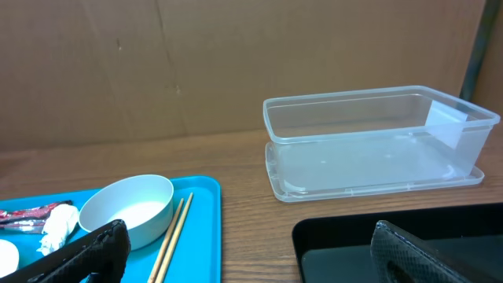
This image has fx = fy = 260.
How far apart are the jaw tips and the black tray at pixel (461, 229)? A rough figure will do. approximately 0.33 meters
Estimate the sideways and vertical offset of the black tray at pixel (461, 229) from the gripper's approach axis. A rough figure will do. 0.25 meters to the right / 0.15 meters down
